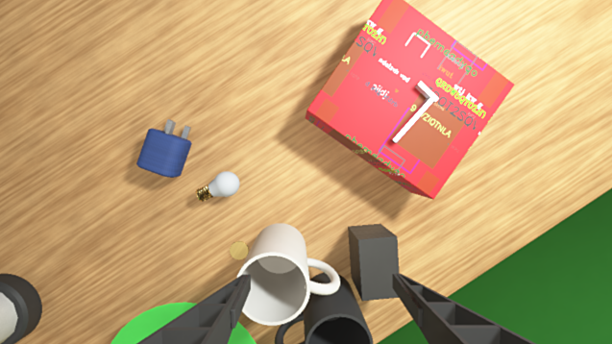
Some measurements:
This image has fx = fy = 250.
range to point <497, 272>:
29 inches.
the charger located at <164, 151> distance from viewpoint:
11 inches.
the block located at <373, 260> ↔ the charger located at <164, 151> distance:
10 inches.
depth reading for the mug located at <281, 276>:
13 inches.
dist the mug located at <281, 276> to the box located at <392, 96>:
10 inches.
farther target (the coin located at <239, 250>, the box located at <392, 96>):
The coin.
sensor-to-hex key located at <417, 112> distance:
10 inches.
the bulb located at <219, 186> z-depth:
12 inches.
